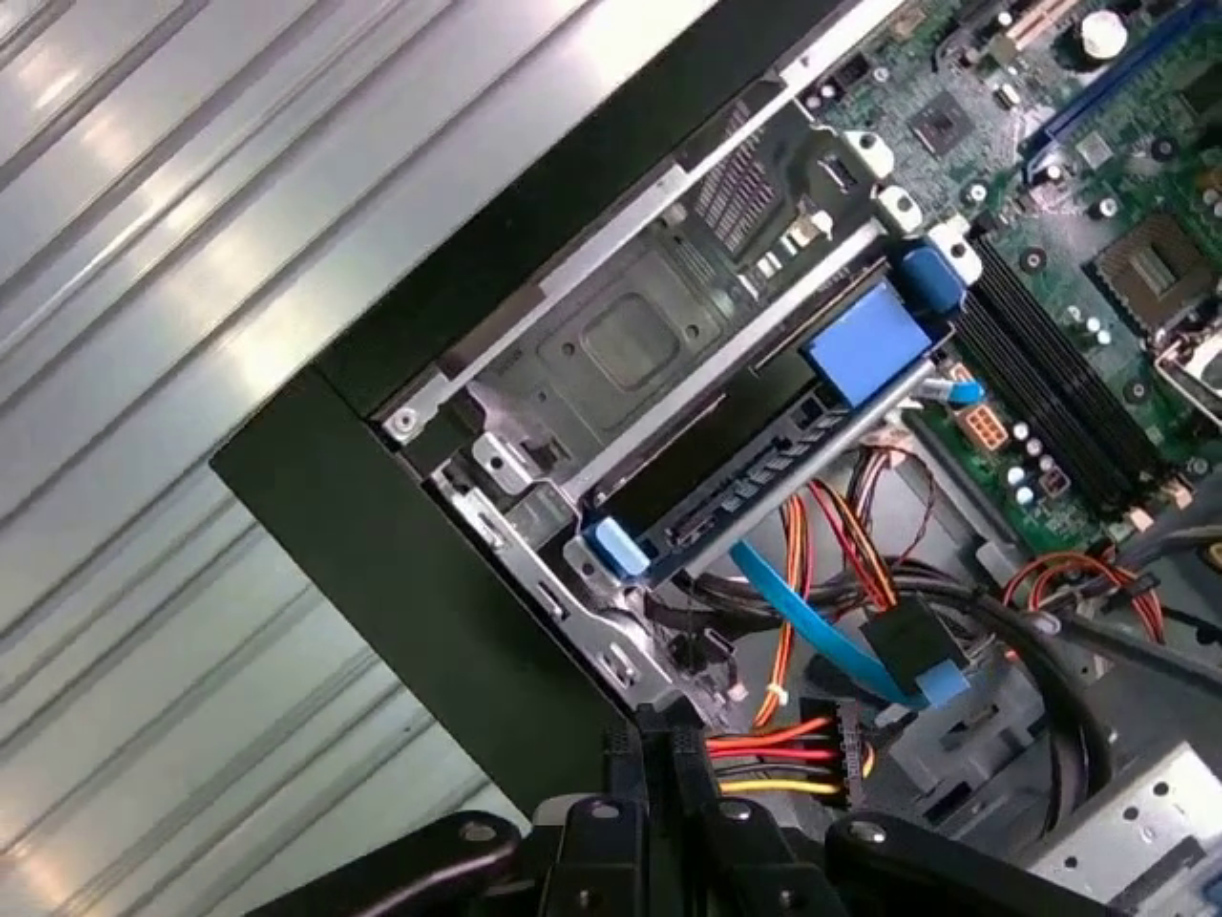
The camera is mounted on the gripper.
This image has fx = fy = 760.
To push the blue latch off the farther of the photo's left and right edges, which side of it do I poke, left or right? Right
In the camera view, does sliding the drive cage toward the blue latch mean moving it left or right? Right
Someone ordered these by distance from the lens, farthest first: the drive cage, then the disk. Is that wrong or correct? Correct
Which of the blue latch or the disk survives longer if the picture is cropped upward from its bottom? The blue latch
